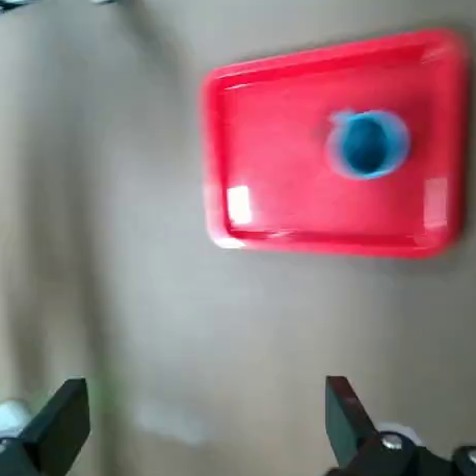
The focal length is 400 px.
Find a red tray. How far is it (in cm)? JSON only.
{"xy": [278, 195], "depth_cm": 60.0}
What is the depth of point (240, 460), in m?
0.74
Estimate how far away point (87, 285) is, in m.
0.84
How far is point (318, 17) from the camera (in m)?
0.52
